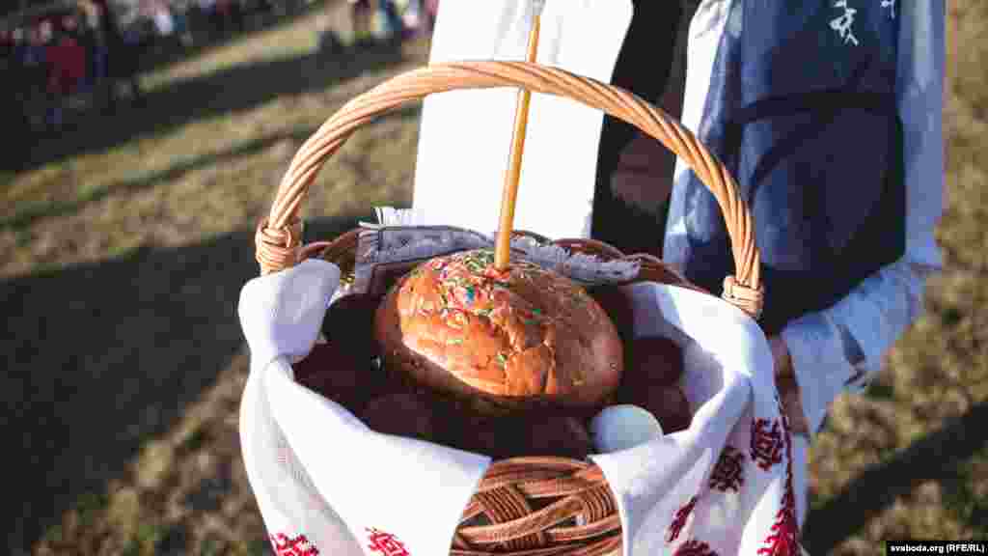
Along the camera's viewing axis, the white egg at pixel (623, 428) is 24 inches out.
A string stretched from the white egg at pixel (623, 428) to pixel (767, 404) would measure 4 inches.
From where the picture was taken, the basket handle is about 22 inches away.
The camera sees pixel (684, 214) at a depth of 31 inches.
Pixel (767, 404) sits 24 inches from the camera.
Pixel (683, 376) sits 27 inches from the camera.
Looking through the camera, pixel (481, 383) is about 24 inches away.
